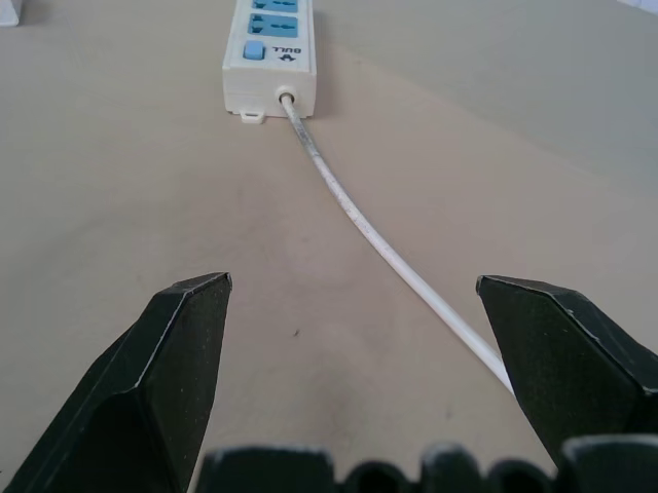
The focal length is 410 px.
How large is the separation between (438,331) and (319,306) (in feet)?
0.193

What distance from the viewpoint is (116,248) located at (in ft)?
0.617

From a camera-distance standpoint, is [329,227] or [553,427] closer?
[553,427]

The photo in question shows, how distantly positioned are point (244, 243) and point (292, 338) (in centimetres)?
5.4

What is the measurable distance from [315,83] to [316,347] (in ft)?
0.521

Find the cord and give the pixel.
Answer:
(359, 221)

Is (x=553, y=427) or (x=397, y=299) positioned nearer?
(x=553, y=427)

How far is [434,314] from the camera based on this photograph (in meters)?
0.202

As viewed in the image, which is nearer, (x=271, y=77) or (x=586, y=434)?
(x=586, y=434)

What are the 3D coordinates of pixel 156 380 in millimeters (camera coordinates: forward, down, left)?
(61, 21, 26)

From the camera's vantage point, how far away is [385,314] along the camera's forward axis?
7.78 inches

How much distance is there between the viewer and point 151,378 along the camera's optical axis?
60mm

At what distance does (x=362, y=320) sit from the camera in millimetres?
194

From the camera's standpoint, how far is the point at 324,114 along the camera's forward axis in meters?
0.274

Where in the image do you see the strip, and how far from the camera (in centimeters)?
(269,50), 25.0 centimeters

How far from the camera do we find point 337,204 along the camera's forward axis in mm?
230

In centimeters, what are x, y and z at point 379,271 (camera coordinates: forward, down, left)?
(21.1, 1.4, -2.8)

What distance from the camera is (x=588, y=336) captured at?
66 mm

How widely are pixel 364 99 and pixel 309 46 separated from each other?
5.4 cm
